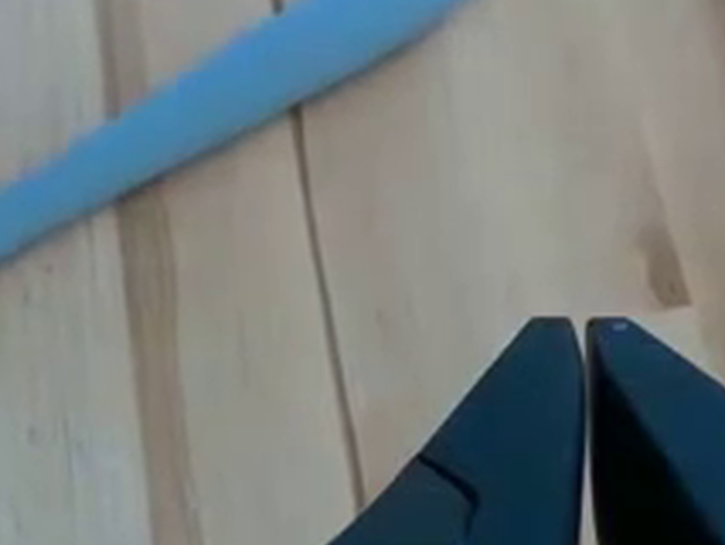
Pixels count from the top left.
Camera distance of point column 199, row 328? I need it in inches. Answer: 10.3 inches
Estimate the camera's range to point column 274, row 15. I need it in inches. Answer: 11.0 inches
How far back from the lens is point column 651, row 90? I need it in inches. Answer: 11.1 inches
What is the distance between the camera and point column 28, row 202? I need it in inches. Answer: 10.5 inches
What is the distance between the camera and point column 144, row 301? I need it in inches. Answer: 10.4 inches
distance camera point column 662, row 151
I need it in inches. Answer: 10.9 inches
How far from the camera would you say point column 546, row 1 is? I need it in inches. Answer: 11.4 inches
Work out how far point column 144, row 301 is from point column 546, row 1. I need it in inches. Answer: 5.0 inches
